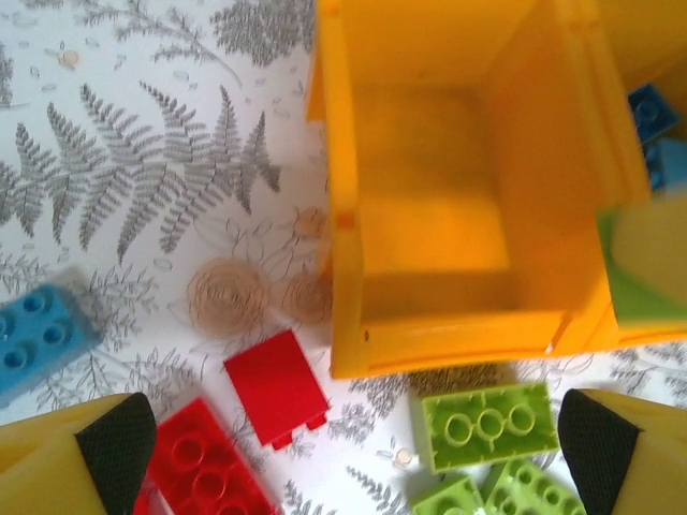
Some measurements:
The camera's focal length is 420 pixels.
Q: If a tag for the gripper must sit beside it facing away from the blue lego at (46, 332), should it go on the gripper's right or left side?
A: right
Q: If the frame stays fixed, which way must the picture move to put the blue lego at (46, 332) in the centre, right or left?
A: right
